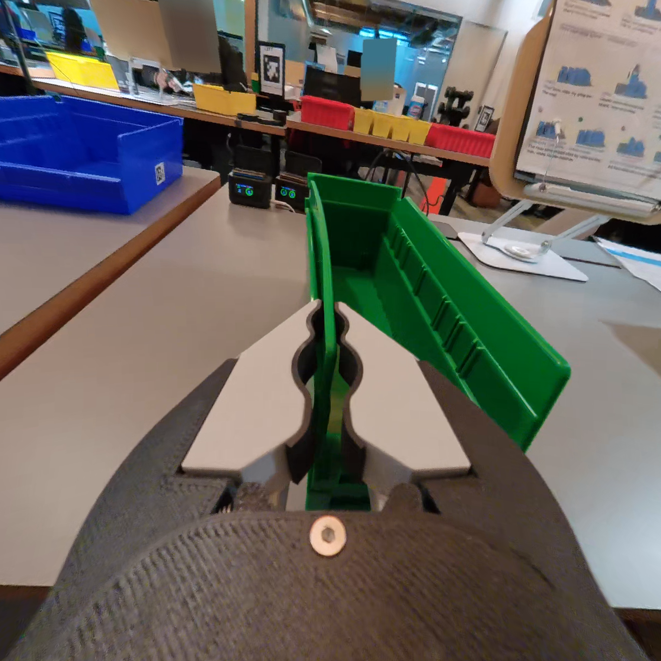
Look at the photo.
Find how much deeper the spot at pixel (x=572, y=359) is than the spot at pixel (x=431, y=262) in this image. About 11.8 centimeters
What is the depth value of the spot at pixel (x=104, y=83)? About 159.0 centimeters
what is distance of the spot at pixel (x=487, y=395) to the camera About 16.1 centimeters
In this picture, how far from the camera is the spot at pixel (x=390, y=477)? About 6.7 centimeters
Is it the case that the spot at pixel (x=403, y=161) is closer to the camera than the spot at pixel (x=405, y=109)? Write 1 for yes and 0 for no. 1
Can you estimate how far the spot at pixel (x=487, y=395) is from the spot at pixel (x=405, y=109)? About 299.1 centimeters
